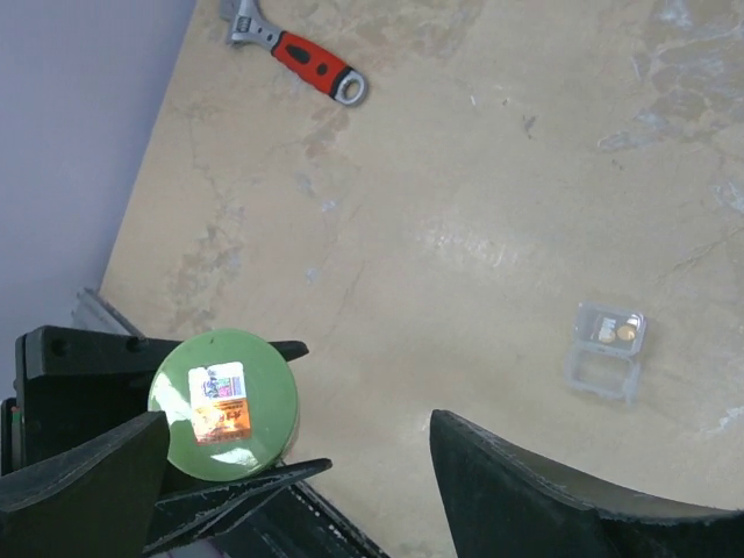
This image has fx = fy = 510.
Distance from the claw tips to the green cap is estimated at 3.3cm.
